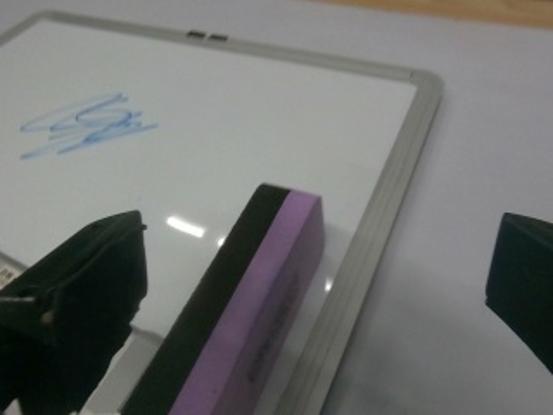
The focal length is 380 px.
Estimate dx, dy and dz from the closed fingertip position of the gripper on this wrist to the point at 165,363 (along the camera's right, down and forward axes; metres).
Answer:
(-0.045, 0.044, 0.008)

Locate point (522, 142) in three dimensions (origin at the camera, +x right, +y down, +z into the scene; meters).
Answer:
(0.159, -0.042, 0.241)

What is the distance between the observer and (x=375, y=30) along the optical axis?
339mm

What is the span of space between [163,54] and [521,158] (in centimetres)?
29.9

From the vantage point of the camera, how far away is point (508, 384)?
162mm

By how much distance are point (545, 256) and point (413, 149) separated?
175 millimetres

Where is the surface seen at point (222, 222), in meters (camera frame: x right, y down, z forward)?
(-0.032, 0.009, 0.224)

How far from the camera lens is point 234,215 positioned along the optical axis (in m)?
0.226

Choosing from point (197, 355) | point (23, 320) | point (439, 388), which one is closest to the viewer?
point (23, 320)

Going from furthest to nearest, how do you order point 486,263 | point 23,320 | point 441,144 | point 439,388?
point 441,144 → point 486,263 → point 439,388 → point 23,320

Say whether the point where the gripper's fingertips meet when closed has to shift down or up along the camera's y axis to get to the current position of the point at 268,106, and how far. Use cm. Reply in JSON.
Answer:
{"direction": "up", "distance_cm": 8.2}

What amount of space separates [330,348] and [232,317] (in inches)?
2.51

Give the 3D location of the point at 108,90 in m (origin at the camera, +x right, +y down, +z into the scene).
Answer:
(-0.143, -0.099, 0.318)

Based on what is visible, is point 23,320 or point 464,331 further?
point 464,331

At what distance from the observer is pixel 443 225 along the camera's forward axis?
21.2 centimetres

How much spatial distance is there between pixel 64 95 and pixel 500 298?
35.4cm

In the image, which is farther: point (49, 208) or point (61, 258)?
point (49, 208)

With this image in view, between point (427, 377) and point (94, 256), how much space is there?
6.18 inches

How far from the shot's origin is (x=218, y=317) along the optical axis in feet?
0.428

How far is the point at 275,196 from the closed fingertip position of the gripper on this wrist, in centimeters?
5.2

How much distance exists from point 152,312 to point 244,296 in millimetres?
83

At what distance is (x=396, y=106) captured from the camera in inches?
10.39

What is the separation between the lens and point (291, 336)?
177mm

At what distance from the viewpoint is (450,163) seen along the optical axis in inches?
9.36

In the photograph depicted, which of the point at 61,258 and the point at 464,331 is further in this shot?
the point at 464,331

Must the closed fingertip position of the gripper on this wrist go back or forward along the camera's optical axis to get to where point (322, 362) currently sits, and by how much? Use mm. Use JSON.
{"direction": "forward", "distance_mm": 56}

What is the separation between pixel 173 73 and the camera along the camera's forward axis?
32.1 cm
